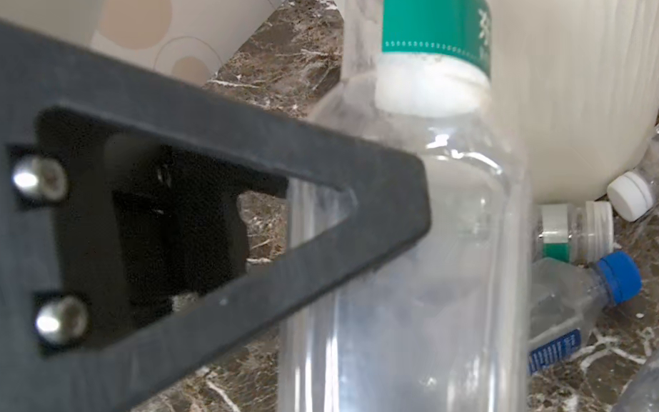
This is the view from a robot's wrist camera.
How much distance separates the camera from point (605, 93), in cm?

27.3 centimeters

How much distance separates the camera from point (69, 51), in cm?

9.0 centimeters

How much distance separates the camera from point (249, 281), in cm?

9.1 centimeters

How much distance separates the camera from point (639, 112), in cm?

30.3 centimeters

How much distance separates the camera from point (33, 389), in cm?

8.3 centimeters

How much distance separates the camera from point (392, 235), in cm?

9.4 centimeters

